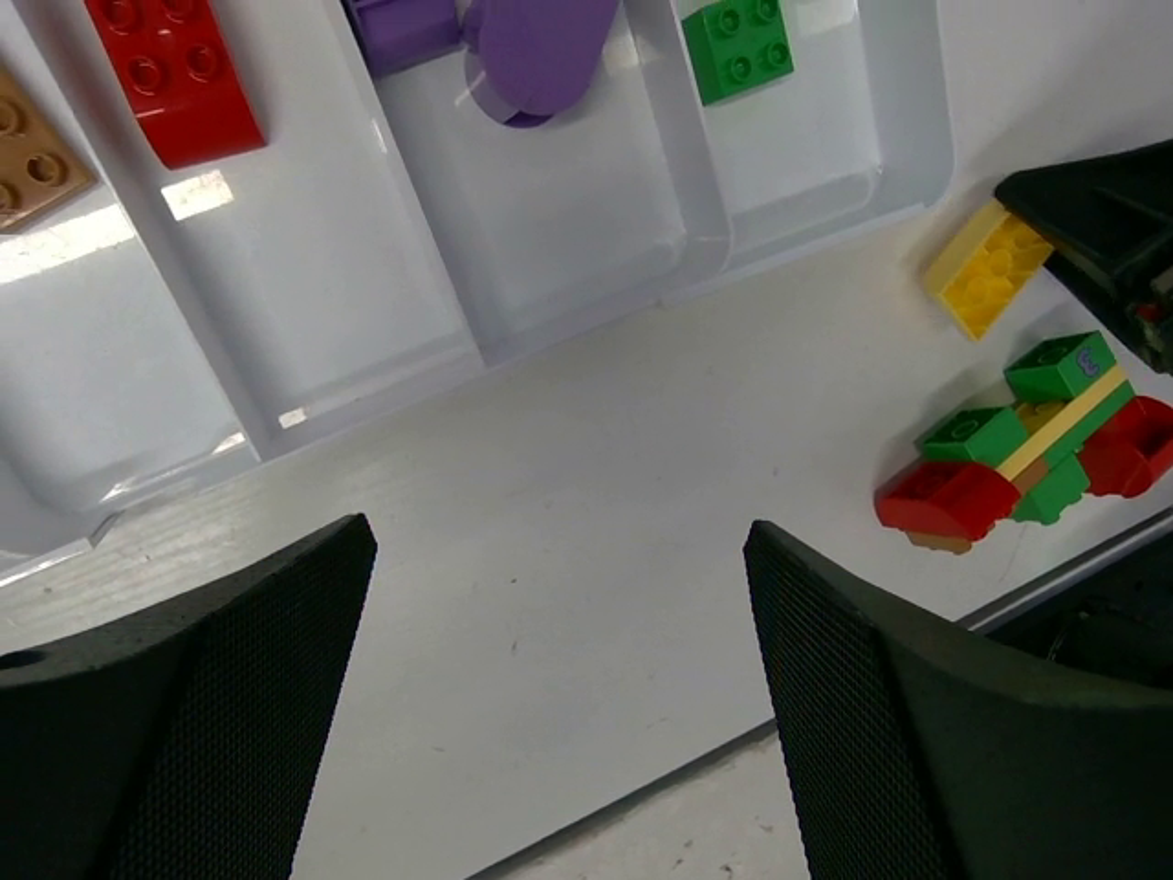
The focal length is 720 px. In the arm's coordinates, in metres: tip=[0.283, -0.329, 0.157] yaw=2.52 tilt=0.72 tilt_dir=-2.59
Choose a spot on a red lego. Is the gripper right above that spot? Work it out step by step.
Red lego: pixel (175, 76)
Going straight down, the gripper lands at: (455, 407)
Offset right in the image: about -0.082 m
Offset up in the image: about 0.109 m
Image right, in the arm's axes = (cos(yaw), sin(yaw)) = (cos(2.52), sin(2.52)) = (-0.813, 0.582)
Image up, in the arm's axes = (-sin(yaw), cos(yaw)) = (-0.582, -0.813)
Move = offset right * image right + offset up * image up = -0.082 * (-0.813, 0.582) + 0.109 * (-0.582, -0.813) = (0.003, -0.136) m
Target = tip + move = (0.283, -0.329) + (0.003, -0.136) = (0.286, -0.465) m
Length of the move = sqrt(0.003^2 + (-0.136)^2) = 0.136 m
Lined up (within 0.02 m)? 0.136 >= 0.02, so no
